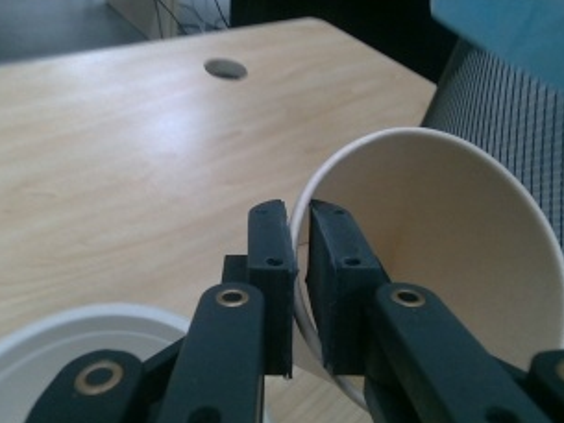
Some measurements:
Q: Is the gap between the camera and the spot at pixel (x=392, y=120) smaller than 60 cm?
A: Yes
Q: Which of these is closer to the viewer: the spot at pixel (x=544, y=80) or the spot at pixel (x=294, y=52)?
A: spot at pixel (x=544, y=80)
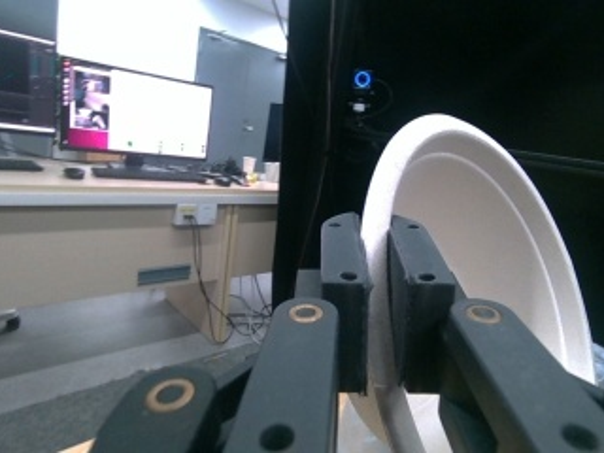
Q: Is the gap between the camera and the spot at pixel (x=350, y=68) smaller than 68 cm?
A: No
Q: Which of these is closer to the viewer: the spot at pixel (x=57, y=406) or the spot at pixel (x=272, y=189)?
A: spot at pixel (x=57, y=406)
